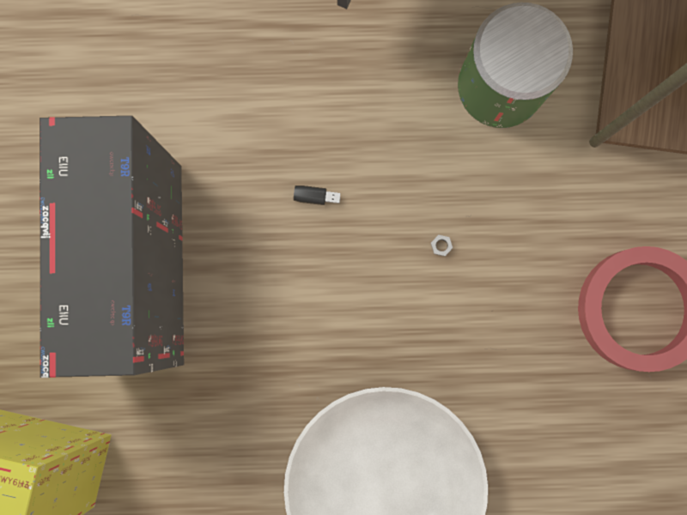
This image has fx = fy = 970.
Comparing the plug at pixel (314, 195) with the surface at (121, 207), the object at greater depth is the plug at pixel (314, 195).
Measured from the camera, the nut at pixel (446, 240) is 0.811 m away.
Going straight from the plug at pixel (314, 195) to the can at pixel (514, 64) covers 0.199 m.
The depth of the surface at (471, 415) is 0.809 m.
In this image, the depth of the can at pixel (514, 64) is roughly 0.720 m.
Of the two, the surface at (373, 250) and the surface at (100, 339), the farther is the surface at (373, 250).
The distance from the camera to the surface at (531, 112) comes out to 0.783 m.
